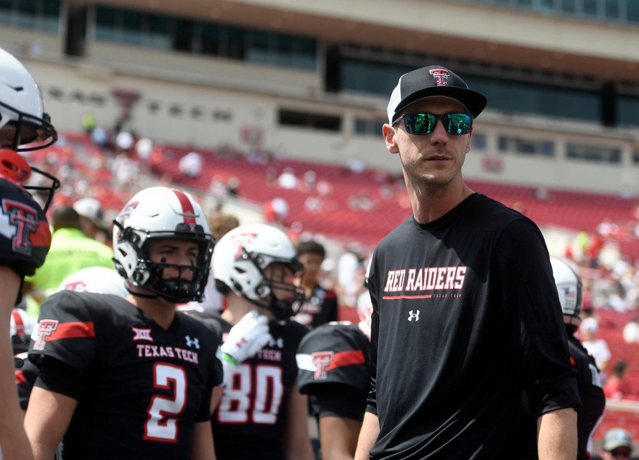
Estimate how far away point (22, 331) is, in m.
3.96
